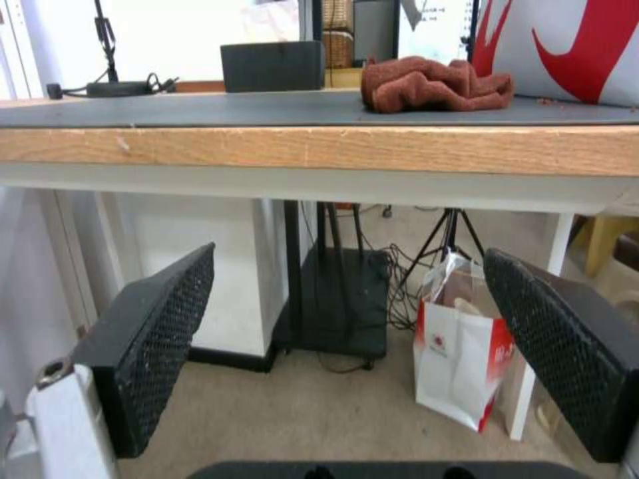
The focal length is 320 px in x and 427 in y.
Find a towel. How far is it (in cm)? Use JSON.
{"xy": [411, 82], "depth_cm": 26.9}
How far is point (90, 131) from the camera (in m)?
0.274
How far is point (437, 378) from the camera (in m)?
1.002
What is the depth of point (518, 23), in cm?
37.1
